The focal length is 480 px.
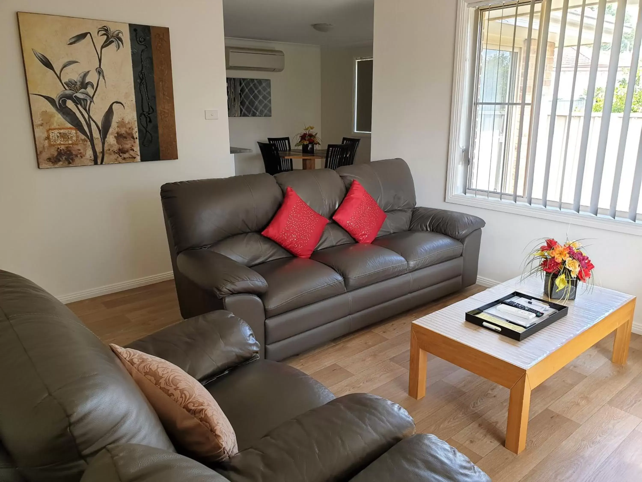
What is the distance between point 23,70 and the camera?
321 cm

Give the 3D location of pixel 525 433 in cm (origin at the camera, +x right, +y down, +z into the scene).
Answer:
(87, 82, 204)

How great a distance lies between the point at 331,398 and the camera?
1683mm

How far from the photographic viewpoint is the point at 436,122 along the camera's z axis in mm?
4148

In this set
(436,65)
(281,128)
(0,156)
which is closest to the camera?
(0,156)

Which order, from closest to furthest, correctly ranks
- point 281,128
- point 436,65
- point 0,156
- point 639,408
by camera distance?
1. point 639,408
2. point 0,156
3. point 436,65
4. point 281,128

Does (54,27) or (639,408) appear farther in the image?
(54,27)

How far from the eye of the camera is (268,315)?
2588mm

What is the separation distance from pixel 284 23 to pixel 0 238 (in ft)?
14.0

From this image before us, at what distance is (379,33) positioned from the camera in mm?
4434

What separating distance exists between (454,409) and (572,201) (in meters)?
1.92

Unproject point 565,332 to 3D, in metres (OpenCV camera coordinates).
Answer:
(1.15, 0.43, 2.25)

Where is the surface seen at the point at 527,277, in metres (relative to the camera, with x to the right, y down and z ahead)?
(1.28, 0.22, 2.96)

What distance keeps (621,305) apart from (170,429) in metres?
2.41

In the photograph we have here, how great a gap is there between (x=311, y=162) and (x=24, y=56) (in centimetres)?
419

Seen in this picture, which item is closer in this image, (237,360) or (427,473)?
(427,473)

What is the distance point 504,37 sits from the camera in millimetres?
3602

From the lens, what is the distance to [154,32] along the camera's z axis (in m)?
3.68

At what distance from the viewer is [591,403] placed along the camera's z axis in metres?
2.37

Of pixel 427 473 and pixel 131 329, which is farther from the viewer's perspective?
pixel 131 329

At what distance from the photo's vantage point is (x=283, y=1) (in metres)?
4.91

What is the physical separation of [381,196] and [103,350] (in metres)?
2.91

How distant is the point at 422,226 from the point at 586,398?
69.6 inches
